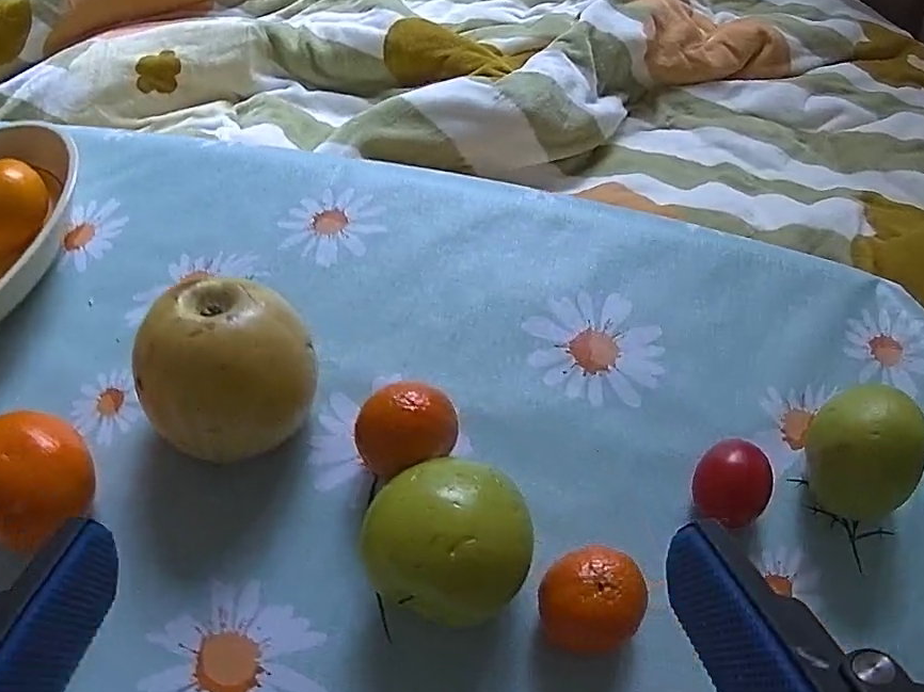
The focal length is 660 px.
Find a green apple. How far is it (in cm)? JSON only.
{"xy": [447, 534], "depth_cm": 18.2}
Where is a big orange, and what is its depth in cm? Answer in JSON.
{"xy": [26, 477], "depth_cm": 21.4}
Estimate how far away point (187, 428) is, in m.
0.226
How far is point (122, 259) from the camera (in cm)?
33.6
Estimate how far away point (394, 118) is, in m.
0.551
